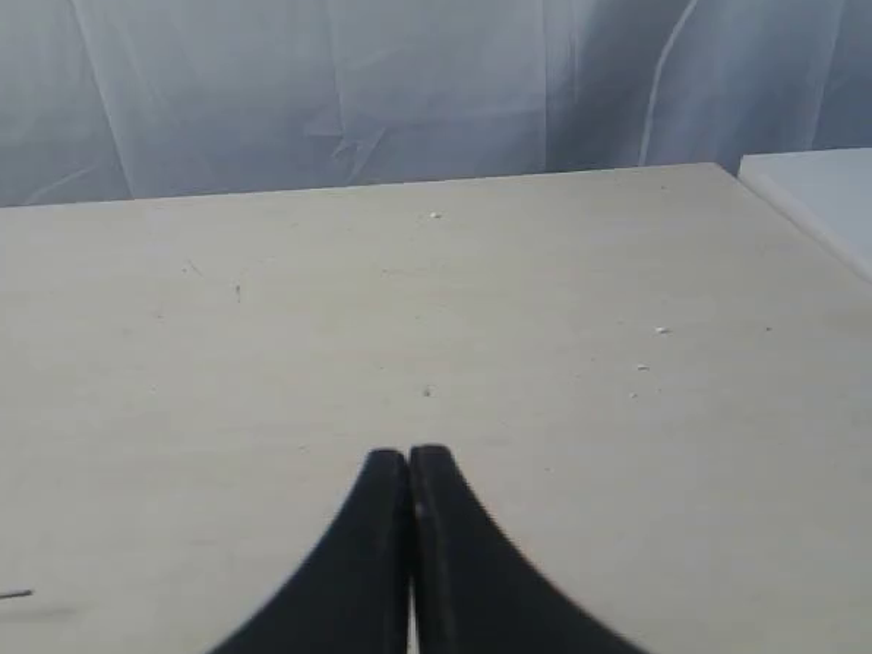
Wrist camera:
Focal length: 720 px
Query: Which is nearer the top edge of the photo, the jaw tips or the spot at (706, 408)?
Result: The spot at (706, 408)
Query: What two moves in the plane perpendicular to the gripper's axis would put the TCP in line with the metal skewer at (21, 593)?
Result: Left by 17 cm, then down by 16 cm
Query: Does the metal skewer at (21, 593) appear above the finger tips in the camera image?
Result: No
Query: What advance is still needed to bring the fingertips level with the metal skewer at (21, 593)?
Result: 16 cm
